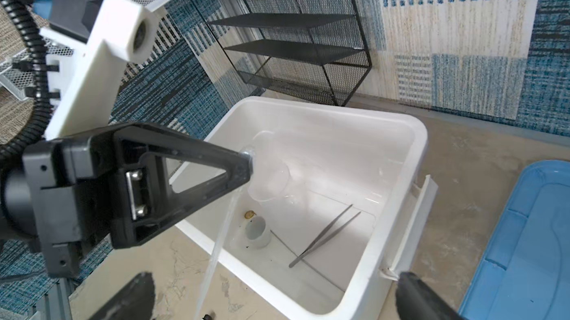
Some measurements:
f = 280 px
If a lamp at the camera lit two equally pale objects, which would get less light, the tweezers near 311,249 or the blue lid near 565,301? the tweezers
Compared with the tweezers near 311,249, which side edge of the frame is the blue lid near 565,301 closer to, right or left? right
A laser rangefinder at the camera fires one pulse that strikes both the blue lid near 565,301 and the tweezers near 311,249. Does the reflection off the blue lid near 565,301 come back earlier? yes
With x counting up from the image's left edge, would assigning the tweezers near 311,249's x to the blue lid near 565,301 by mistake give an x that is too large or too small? too small
